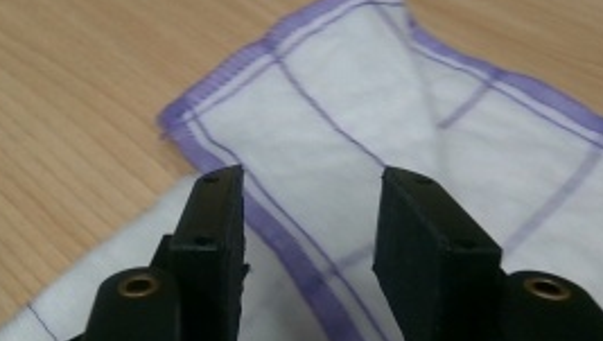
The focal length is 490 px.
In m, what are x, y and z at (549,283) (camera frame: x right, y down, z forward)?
(0.033, 0.015, 0.068)

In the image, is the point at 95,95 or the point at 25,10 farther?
the point at 25,10

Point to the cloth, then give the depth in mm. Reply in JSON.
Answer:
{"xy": [488, 168], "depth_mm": 181}

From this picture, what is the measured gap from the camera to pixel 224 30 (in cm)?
22.2

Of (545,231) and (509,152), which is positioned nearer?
(545,231)

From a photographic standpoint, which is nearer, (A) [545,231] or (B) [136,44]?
(A) [545,231]

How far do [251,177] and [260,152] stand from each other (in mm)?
13

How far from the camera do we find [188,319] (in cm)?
7.4

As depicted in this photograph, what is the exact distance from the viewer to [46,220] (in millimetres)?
156

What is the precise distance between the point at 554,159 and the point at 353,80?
0.080m

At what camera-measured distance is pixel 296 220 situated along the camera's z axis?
0.520 feet

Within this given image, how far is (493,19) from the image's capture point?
9.39 inches

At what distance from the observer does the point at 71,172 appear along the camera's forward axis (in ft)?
0.553

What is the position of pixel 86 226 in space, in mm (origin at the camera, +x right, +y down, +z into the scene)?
(-70, 19, 156)

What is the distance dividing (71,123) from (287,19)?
10.6 cm

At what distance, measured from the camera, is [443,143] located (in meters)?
0.187

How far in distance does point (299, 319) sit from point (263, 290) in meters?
0.014

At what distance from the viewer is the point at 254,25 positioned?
225mm
